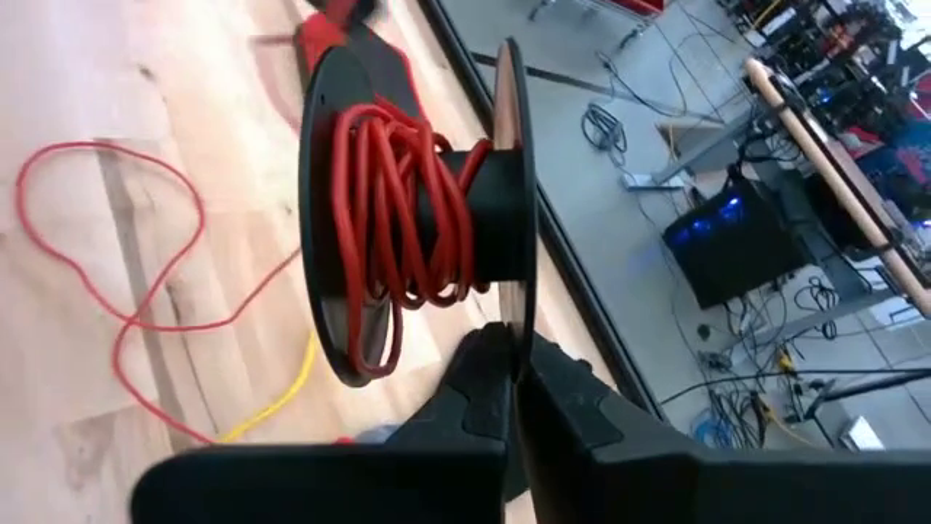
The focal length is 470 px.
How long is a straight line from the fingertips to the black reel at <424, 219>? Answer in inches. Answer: Estimated at 1.4 inches.
